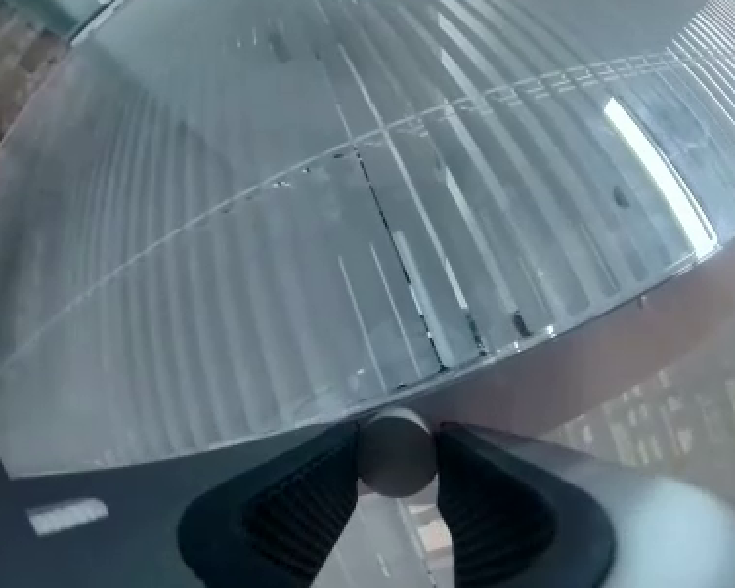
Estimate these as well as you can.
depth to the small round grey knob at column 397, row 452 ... 11.1 cm.
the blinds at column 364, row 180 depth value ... 16.6 cm.
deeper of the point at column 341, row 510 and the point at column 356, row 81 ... The point at column 356, row 81.
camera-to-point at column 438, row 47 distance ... 17.8 cm.
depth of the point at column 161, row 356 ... 17.5 cm.
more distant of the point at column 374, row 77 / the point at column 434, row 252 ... The point at column 374, row 77.
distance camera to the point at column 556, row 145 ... 14.0 cm.
